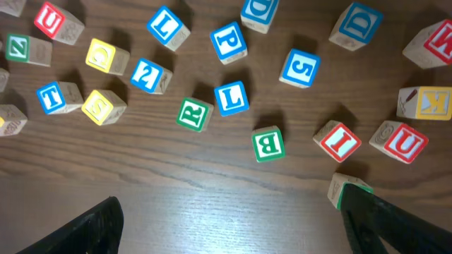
**Question:** To stack the cube at <167, 27> on top of the plain wooden block at <13, 118>, which way across the picture must the cube at <167, 27> be moved, right or left?
**Answer:** left

**Question:** Suppose the cube at <167, 27> and the plain wooden block at <13, 118> trade spots. Would the cube at <167, 27> then be the one farther left in the image?
**Answer:** yes

